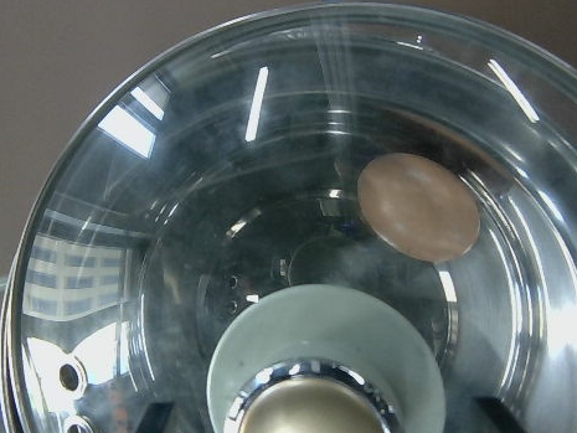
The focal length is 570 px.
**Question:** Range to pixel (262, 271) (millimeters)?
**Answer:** 295 mm

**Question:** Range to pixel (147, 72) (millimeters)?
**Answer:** 203 mm

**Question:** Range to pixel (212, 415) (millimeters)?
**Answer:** 168 mm

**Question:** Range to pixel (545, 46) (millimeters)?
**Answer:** 316 mm

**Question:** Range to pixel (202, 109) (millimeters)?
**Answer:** 218 mm

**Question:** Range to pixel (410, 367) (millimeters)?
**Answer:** 160 mm

